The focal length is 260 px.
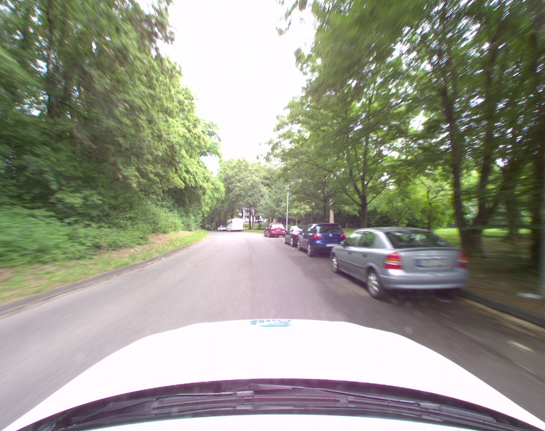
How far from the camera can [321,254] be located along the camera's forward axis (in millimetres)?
12260

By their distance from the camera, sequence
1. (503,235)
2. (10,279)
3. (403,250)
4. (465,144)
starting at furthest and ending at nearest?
(465,144), (503,235), (10,279), (403,250)

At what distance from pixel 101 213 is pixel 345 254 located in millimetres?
10142

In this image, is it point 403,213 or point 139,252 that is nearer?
point 139,252

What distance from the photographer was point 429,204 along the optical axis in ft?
64.1

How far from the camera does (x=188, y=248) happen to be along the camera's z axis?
16.0 meters

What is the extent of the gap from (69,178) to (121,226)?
11.8 feet

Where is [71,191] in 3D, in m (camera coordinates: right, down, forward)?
(-7.82, -0.92, 9.91)

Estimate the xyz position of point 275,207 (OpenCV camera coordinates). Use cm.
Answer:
(41, -110, 3879)

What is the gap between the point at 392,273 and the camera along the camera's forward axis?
4785mm

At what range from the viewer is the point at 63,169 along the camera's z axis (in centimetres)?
892

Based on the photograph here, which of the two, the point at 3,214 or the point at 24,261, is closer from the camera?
the point at 24,261

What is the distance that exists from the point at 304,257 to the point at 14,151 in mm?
11300

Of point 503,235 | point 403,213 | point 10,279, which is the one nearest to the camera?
point 10,279

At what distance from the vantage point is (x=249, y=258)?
447 inches

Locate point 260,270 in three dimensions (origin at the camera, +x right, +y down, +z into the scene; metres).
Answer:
(-0.40, 1.76, 8.27)

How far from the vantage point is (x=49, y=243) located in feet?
22.7

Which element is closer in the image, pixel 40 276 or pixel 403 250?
pixel 403 250

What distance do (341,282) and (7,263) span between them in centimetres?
819

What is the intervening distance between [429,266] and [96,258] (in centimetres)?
966

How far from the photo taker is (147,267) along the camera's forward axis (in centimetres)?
893

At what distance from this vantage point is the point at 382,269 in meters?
5.00

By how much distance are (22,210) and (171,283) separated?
20.5 feet
